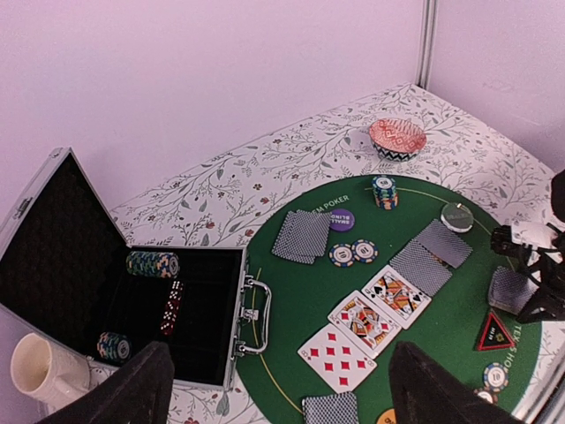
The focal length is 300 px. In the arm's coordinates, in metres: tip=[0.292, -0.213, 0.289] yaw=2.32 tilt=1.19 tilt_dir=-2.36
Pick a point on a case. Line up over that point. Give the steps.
Case: pixel (65, 280)
Spot straight below the gripper: (301, 412)
Error right in the picture ≈ -0.293 m
Error up in the picture ≈ 0.118 m
Picture right, in the arm's axes = (cos(yaw), sin(yaw)) = (cos(2.32), sin(2.32)) = (-0.681, 0.732)
Picture up, in the arm's axes = (-sin(yaw), cos(yaw)) = (-0.732, -0.681)
Move = error right · picture right + error up · picture up = -0.293 · (-0.681, 0.732) + 0.118 · (-0.732, -0.681) = (0.113, -0.295) m
Goal = tip + move = (0.292, -0.213) + (0.113, -0.295) = (0.405, -0.508) m
Length of the move = √(0.113² + (-0.295)²) = 0.316 m
Lined up already (within 0.02 m)? 0.316 ≥ 0.02, so no
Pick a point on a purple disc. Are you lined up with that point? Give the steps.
Purple disc: pixel (342, 221)
Spot straight below the gripper: (301, 412)
Error right in the picture ≈ 0.076 m
Error up in the picture ≈ 0.284 m
Picture right, in the arm's axes = (cos(yaw), sin(yaw)) = (cos(2.32), sin(2.32)) = (-0.681, 0.732)
Picture up, in the arm's axes = (-sin(yaw), cos(yaw)) = (-0.732, -0.681)
Move = error right · picture right + error up · picture up = 0.076 · (-0.681, 0.732) + 0.284 · (-0.732, -0.681) = (-0.260, -0.138) m
Goal = tip + move = (0.292, -0.213) + (-0.260, -0.138) = (0.032, -0.351) m
Length of the move = √((-0.260)² + (-0.138)²) = 0.294 m
Lined up (within 0.02 m)? 0.294 ≥ 0.02, so no
